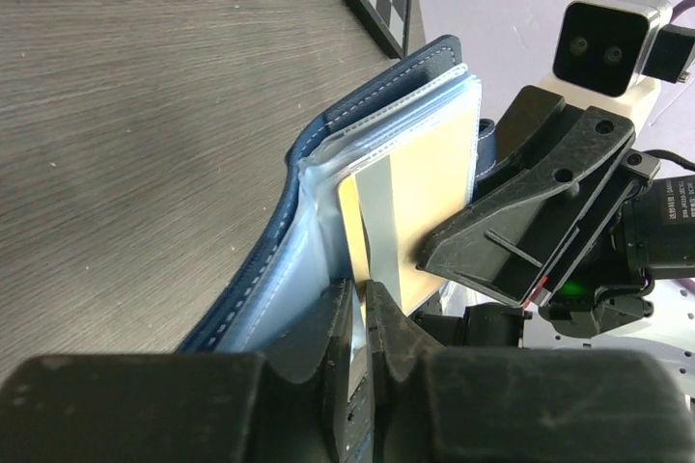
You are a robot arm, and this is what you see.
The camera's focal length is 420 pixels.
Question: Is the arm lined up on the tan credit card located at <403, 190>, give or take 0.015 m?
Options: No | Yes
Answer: No

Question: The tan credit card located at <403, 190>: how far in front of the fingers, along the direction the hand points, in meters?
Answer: 0.011 m

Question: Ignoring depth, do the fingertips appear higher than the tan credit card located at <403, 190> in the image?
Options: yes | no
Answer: no

